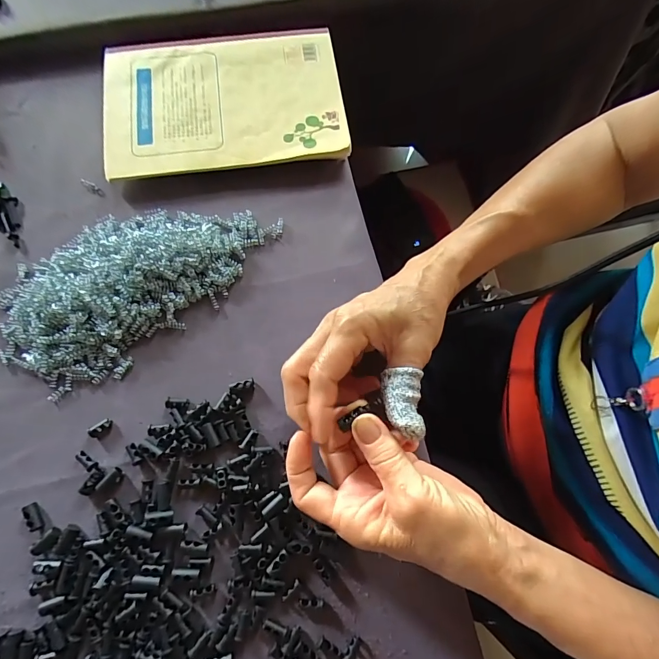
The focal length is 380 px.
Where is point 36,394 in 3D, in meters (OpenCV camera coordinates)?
(-0.220, 0.050, 0.275)

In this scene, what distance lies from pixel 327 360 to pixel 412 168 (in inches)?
26.87

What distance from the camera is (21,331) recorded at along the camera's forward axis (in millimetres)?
283

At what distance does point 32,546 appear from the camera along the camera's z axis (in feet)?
0.790

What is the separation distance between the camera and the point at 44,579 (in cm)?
23.6

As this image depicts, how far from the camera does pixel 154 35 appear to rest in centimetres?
37.0

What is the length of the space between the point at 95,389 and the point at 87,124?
9.53 inches

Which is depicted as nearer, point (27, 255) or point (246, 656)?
point (246, 656)

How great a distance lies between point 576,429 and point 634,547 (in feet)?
0.269

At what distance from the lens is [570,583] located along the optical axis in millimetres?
202

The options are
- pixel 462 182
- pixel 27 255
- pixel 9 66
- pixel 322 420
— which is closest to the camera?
pixel 322 420

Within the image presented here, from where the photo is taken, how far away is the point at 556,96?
1.745ft

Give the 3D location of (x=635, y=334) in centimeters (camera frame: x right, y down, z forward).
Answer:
(21.1, 0.5, 26.7)

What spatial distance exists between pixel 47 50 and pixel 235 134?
0.207 metres

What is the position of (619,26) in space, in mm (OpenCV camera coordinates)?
(329, -342, 461)

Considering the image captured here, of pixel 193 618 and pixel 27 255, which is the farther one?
pixel 27 255

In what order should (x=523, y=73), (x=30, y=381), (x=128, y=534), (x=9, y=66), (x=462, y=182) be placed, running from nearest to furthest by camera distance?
(x=128, y=534) < (x=30, y=381) < (x=9, y=66) < (x=523, y=73) < (x=462, y=182)

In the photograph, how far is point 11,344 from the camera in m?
0.283

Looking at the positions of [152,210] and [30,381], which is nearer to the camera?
[30,381]

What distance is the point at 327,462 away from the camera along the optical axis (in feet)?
0.777

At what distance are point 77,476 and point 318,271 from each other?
23.3 centimetres

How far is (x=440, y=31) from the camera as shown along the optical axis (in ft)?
1.414

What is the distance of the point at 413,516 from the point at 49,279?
0.304 meters
